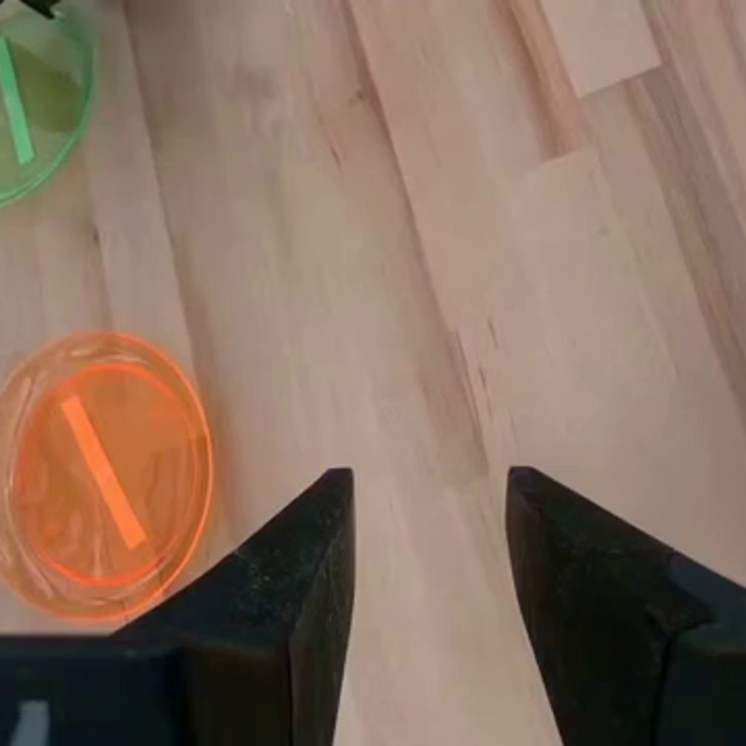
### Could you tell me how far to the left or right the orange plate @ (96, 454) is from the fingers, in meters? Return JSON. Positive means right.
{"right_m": -0.169}

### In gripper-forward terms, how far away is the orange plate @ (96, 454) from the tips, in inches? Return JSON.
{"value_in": 9.6}

